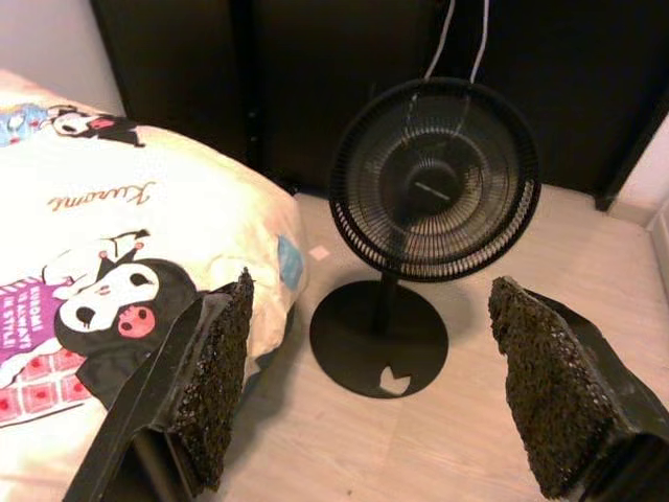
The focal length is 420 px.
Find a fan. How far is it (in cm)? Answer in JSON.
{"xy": [435, 185], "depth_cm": 68.5}
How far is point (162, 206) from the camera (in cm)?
58.9
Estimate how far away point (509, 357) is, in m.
0.10
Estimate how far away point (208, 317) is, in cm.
8.7
